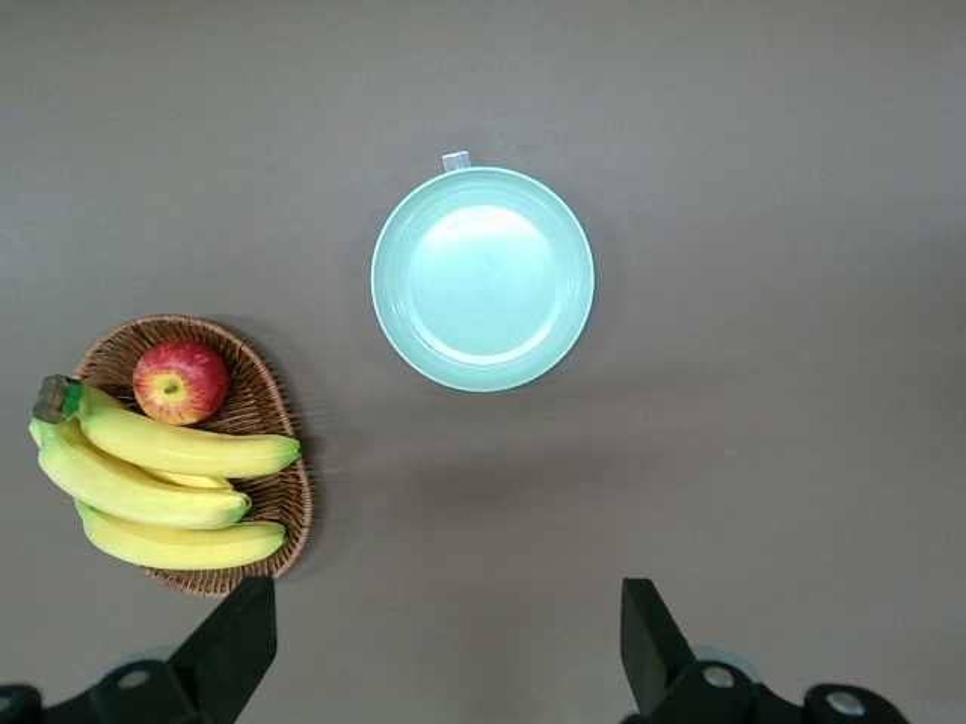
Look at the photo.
The span of the plate located at <480, 260> from edge to edge is 19.6 centimeters.
The distance between the lens and the plate located at <480, 260> is 53.3 centimeters.
